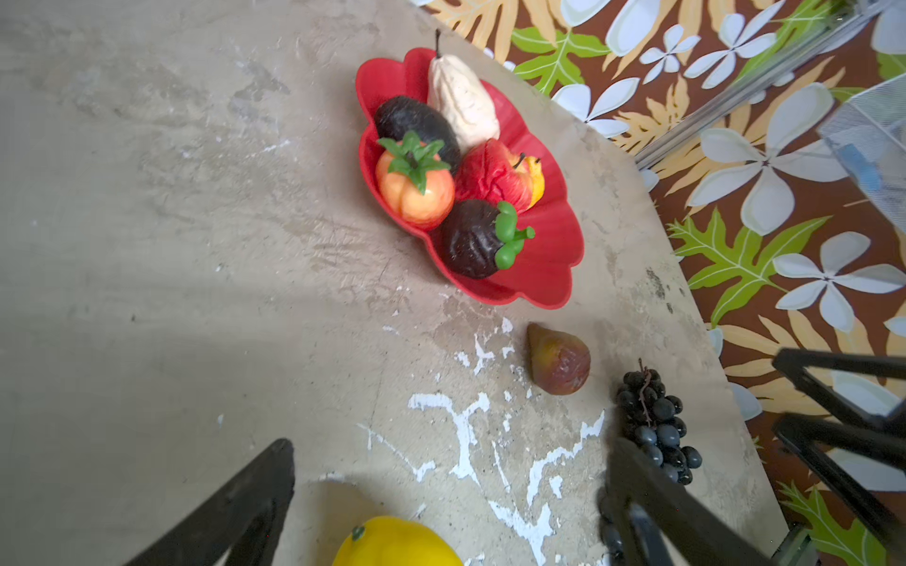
A box must be placed so both the dark round fruit at x=693, y=458 and the apple at x=495, y=175 are to its right in the image. Which one should it sit just beside, the dark round fruit at x=693, y=458 or the apple at x=495, y=175?

the apple

Which is horizontally closer to the right edge of the image, the dark round fruit at x=693, y=458 or the apple at x=495, y=175?

the dark round fruit

